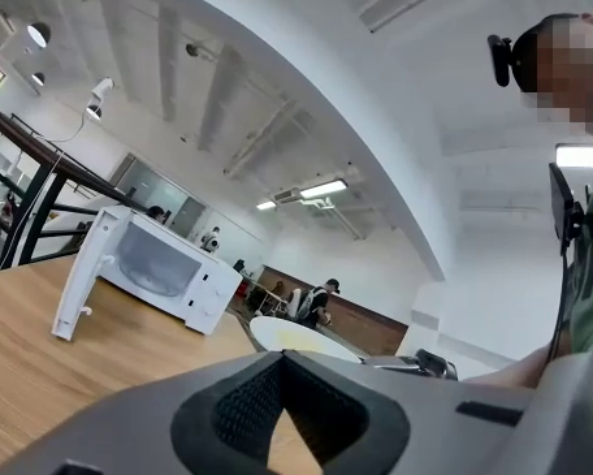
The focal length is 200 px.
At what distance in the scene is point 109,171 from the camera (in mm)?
4266

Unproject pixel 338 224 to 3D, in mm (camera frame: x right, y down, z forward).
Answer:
(990, -308, 4603)

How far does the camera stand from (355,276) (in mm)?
3681

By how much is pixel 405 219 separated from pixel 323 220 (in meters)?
3.309

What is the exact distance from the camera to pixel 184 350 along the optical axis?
1.408 feet

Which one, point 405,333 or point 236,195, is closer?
point 405,333

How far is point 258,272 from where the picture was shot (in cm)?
616.1

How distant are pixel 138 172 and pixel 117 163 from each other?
70.6 cm

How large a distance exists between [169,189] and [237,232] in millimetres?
2636

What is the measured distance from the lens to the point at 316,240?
16.969 ft

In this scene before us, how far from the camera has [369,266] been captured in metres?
3.588

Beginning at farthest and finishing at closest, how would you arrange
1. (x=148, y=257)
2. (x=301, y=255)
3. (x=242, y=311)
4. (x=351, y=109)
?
1. (x=301, y=255)
2. (x=242, y=311)
3. (x=351, y=109)
4. (x=148, y=257)

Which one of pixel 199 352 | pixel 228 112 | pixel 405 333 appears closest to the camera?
pixel 199 352

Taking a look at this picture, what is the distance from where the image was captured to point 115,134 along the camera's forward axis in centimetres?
416.6

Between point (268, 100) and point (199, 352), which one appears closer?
point (199, 352)

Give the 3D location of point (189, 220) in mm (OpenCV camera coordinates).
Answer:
(-3432, -588, 5815)

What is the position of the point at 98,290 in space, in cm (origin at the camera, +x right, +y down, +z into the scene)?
(-55.5, 14.1, 38.6)

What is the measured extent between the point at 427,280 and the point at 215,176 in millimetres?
6030

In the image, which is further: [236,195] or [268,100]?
[236,195]

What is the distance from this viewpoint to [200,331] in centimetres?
56.7

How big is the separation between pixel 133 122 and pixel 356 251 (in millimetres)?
7160

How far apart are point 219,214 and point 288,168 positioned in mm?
2668

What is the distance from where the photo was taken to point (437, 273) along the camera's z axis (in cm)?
221.5
